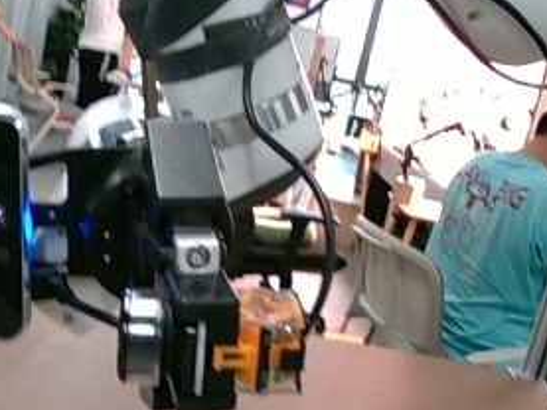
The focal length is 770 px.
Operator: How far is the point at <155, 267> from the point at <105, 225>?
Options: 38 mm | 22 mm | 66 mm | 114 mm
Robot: 38 mm
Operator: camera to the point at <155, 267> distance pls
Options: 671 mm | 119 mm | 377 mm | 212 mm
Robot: 377 mm
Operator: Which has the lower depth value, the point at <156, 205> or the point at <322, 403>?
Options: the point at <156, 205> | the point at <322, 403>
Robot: the point at <156, 205>
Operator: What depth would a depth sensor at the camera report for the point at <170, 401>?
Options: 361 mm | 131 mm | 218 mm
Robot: 361 mm
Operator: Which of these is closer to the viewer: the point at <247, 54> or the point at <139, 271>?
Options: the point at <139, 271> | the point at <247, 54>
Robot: the point at <139, 271>
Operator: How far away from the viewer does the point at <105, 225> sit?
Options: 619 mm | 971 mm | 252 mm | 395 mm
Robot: 395 mm
